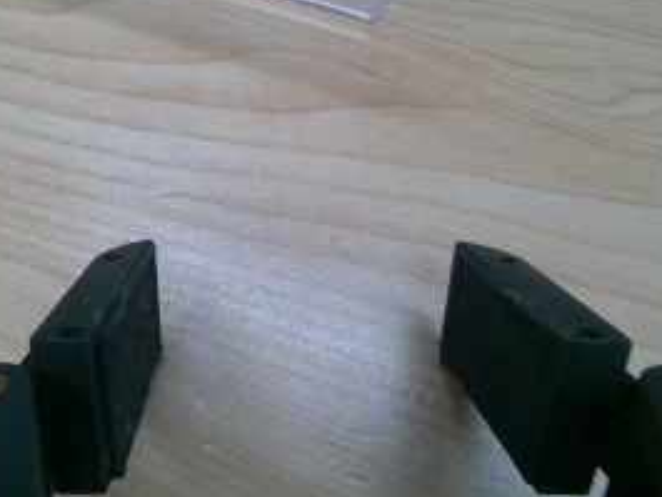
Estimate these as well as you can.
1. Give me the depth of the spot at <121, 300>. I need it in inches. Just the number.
2.9
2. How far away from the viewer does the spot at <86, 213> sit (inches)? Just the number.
4.7
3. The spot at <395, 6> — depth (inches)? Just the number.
6.6
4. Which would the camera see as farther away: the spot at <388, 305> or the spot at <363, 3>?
spot at <363, 3>
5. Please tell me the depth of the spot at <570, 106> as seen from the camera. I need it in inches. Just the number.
6.0
